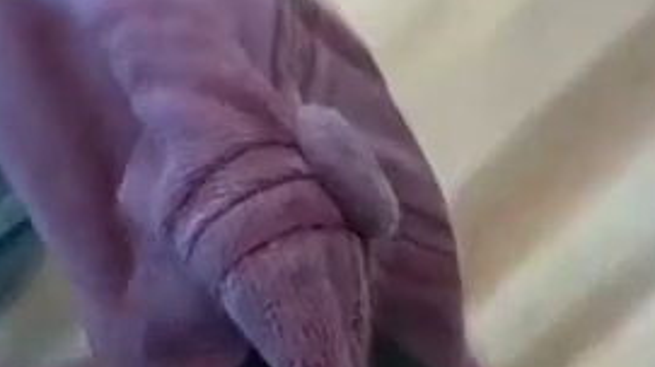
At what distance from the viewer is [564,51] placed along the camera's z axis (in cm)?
35.8

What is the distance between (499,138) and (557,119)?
26 mm

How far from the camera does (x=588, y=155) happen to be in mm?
345

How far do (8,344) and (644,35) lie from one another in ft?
1.030

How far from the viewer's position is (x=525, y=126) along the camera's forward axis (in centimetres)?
35.1

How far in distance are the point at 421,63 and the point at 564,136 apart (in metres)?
0.070

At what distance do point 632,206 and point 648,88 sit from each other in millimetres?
53

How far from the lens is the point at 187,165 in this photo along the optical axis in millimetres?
99

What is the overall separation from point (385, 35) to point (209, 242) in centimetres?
28.9

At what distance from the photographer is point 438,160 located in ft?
1.154

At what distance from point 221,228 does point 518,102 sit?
0.282m

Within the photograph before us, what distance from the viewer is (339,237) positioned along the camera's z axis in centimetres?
9.4

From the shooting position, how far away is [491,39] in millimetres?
363

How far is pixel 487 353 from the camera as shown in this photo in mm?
328

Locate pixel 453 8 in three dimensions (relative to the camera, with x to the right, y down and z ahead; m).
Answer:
(0.057, -0.080, 0.369)

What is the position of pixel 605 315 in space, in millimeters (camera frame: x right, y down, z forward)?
(114, 55, 328)

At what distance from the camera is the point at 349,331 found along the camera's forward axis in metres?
0.087

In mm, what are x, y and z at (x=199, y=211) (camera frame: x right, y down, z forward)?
(-16, 3, 95)
